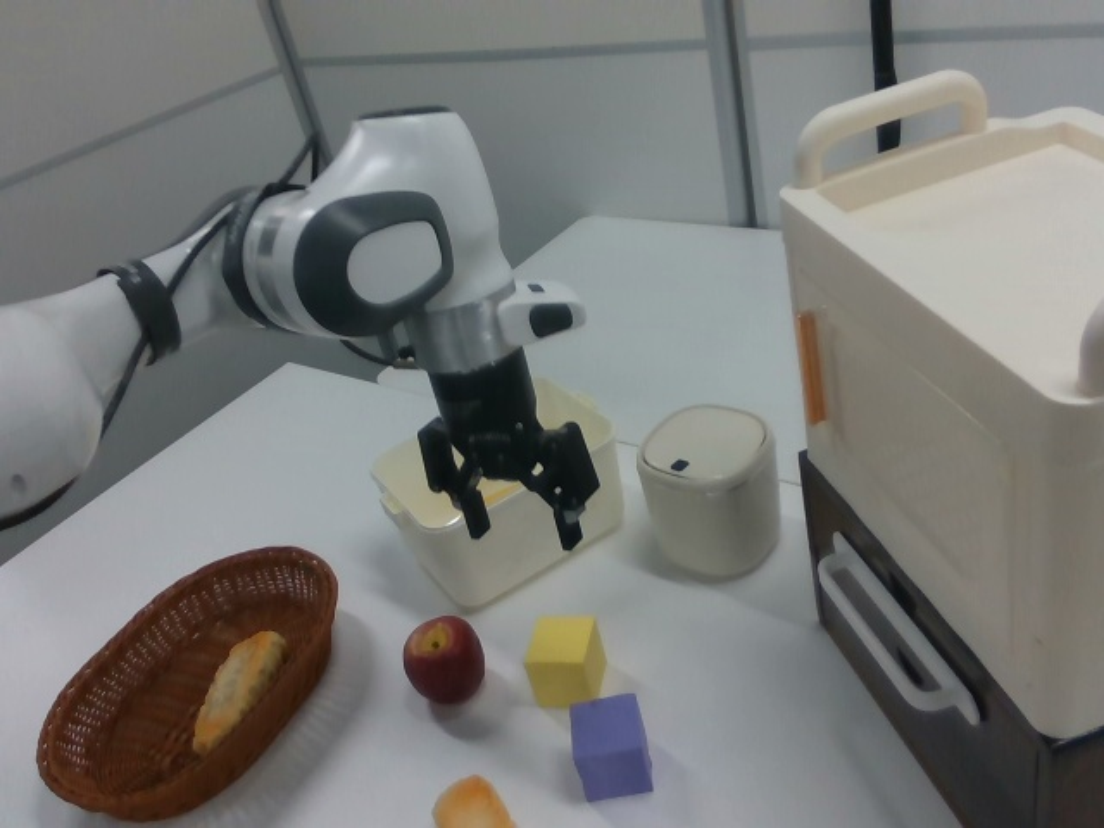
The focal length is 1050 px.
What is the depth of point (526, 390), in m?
0.781
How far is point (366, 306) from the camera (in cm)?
65.4
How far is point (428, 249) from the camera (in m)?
0.675
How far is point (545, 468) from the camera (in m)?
0.817
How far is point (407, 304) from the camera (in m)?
0.678
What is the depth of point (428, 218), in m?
0.672
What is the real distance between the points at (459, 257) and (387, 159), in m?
0.082
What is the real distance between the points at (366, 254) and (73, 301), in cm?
17.9
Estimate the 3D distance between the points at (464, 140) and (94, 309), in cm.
26.0
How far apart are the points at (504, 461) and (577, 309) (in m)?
0.129
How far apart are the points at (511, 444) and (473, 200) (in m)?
0.189
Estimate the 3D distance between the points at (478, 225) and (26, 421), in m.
0.316
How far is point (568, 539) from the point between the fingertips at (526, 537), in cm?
5.0
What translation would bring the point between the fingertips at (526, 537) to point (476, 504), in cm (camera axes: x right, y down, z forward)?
-4.2, -2.5, 1.4
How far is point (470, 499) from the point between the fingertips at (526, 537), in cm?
5.6
